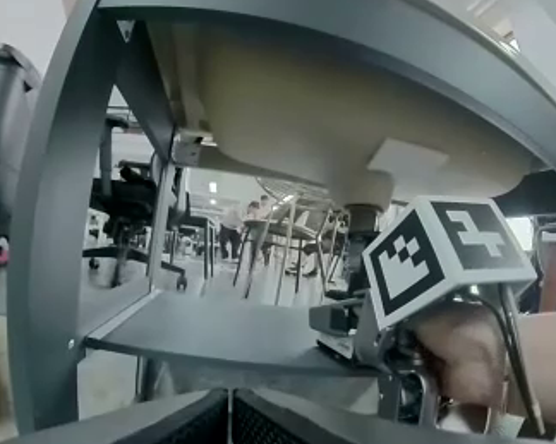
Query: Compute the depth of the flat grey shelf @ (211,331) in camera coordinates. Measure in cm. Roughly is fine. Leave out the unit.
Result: 27
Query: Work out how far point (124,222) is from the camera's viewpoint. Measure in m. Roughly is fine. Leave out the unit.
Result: 1.13
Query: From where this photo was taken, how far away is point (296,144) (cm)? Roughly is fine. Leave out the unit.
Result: 31
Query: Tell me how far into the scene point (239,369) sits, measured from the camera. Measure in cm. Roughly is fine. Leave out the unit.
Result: 20
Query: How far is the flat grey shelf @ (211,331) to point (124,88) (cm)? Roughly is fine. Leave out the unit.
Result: 28
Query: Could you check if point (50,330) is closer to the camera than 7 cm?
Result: no
